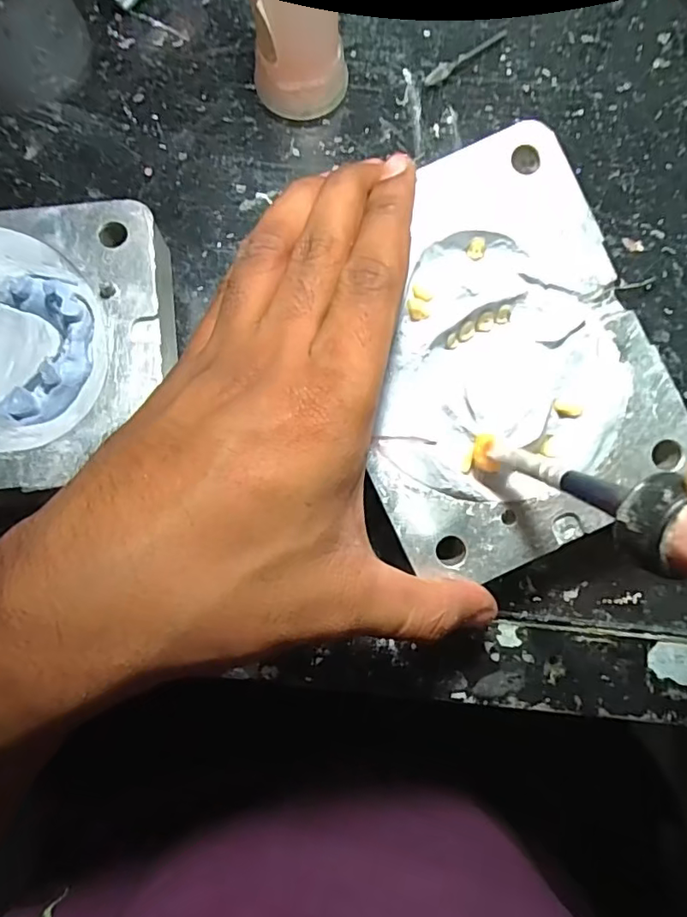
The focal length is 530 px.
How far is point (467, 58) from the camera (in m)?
0.256
